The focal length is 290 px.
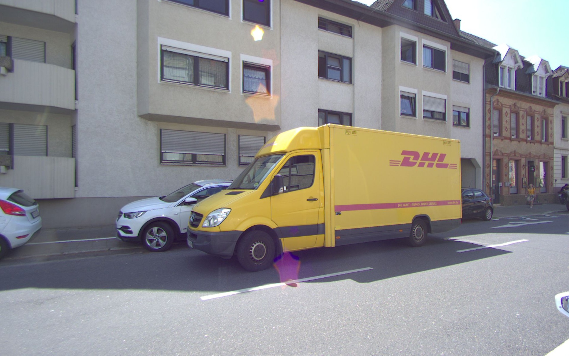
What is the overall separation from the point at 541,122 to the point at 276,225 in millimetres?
28228

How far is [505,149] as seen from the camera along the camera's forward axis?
68.7 ft

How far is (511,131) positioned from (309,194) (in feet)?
75.3

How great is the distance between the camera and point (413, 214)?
23.3 ft

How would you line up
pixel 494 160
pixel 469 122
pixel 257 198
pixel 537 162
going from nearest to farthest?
pixel 257 198
pixel 469 122
pixel 494 160
pixel 537 162

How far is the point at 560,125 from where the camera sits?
2513 centimetres

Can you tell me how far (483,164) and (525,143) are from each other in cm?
570

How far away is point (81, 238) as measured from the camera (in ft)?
25.8

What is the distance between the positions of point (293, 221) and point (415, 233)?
3523mm

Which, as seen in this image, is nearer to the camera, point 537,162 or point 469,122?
point 469,122

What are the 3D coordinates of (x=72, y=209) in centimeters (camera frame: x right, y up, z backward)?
(-702, -93, -955)

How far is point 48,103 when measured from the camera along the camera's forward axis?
9.03 m

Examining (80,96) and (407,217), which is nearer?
(407,217)

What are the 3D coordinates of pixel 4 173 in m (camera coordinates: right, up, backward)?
(-8.28, 0.20, -8.55)

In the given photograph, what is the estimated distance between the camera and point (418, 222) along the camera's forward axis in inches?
286

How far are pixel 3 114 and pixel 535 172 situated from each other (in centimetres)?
3372

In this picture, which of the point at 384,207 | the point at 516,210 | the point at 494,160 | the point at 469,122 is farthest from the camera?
the point at 494,160

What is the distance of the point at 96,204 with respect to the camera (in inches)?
388

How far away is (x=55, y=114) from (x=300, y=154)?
31.3 ft

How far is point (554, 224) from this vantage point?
418 inches

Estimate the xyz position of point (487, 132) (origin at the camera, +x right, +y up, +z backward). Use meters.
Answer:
(13.60, 3.07, -19.77)

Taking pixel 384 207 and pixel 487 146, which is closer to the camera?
pixel 384 207

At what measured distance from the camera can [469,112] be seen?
19172mm
